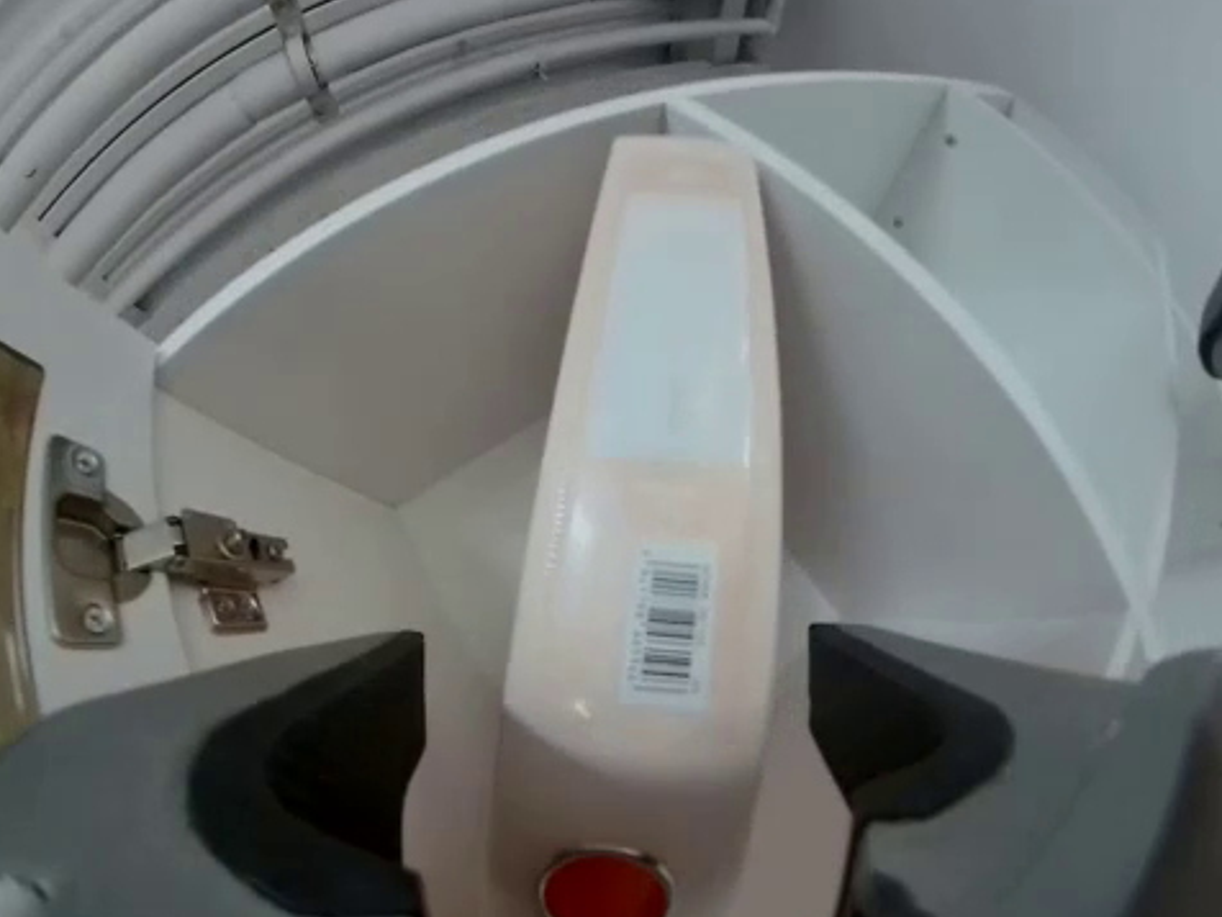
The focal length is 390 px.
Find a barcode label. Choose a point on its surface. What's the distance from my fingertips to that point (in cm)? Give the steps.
Where the fingertips would meet: at (655, 628), depth ~ 11.0 cm
Barcode label: at (668, 638), depth ~ 7.7 cm
Forward = object depth - fingertip depth = 7.7 - 11.0 = -3.3 cm
Right of the fingertips ~ 0.0 cm
Down from the fingertips ~ -1.4 cm
Total distance = sqrt(forward**2 + right**2 + down**2) = sqrt((-3.3)**2 + 0.0**2 + (-1.4)**2) = 3.6 cm
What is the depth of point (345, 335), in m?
0.147
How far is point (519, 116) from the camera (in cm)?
63.8
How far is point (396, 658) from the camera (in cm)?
7.7
